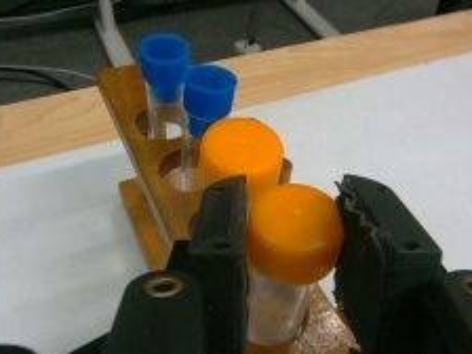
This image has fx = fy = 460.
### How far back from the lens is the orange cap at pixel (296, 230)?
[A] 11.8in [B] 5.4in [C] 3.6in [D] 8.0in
[C] 3.6in

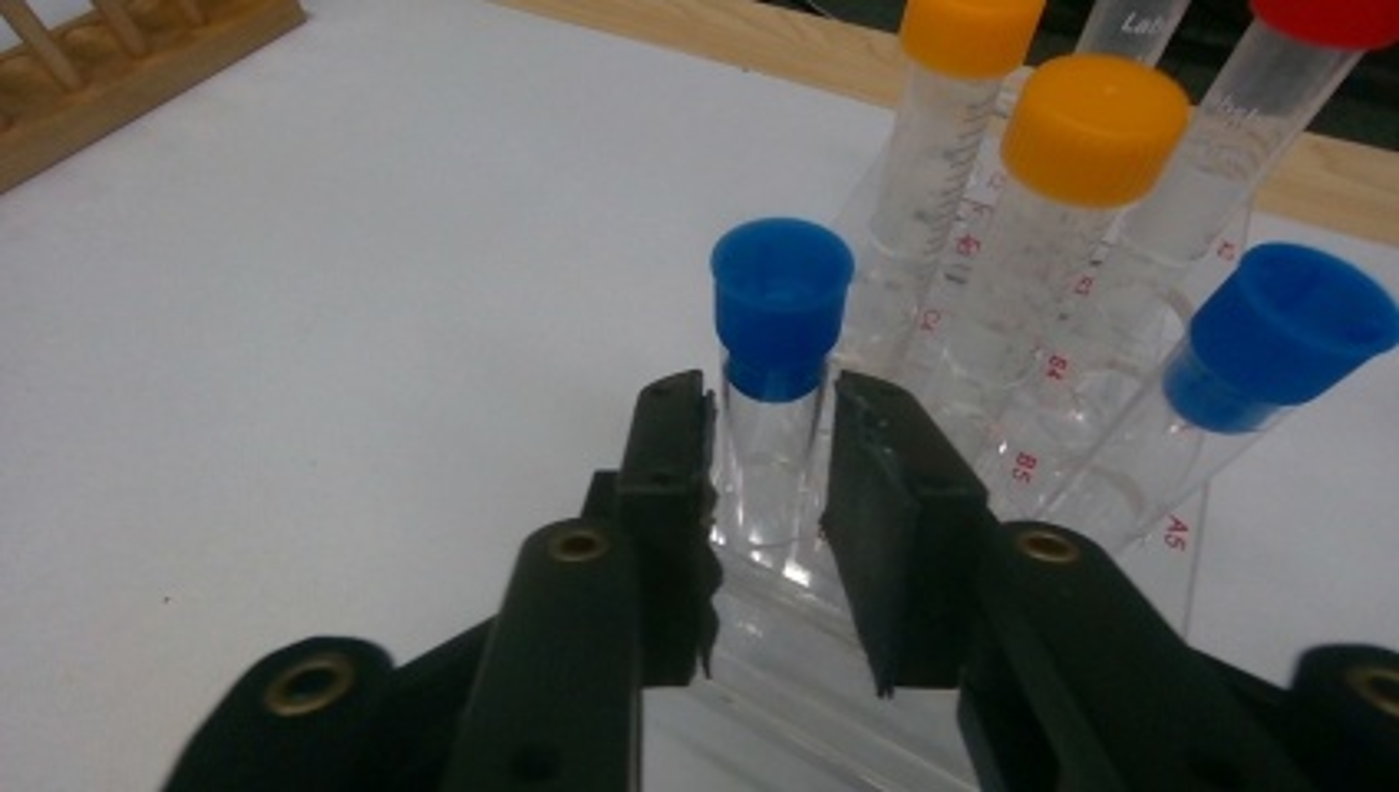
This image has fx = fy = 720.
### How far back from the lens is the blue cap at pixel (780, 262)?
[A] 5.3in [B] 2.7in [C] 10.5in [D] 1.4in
[B] 2.7in

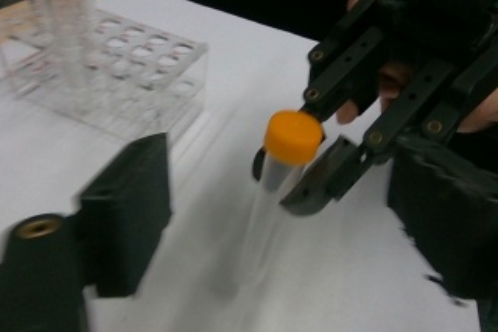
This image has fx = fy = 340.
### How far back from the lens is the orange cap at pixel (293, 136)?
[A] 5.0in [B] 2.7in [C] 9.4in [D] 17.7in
[A] 5.0in

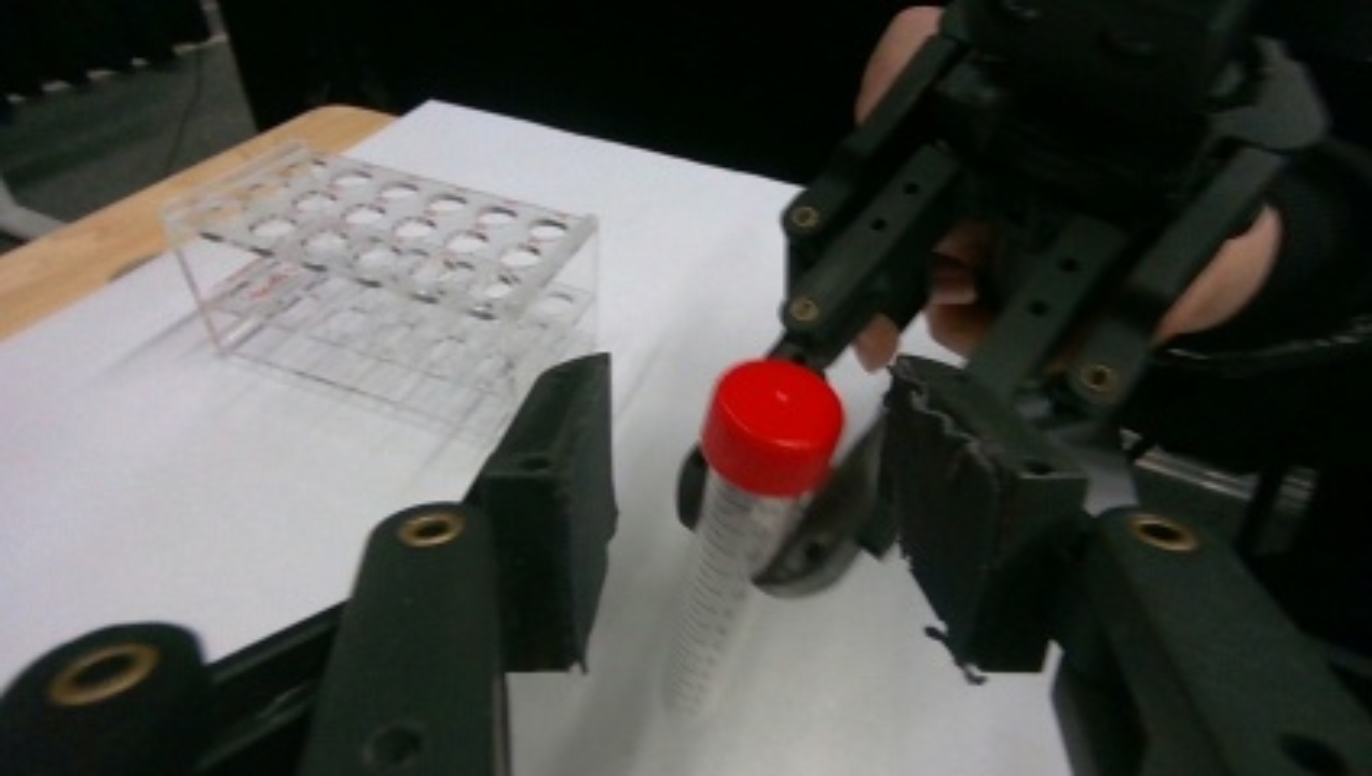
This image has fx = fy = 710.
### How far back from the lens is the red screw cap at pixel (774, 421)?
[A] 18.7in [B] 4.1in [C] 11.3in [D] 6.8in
[B] 4.1in

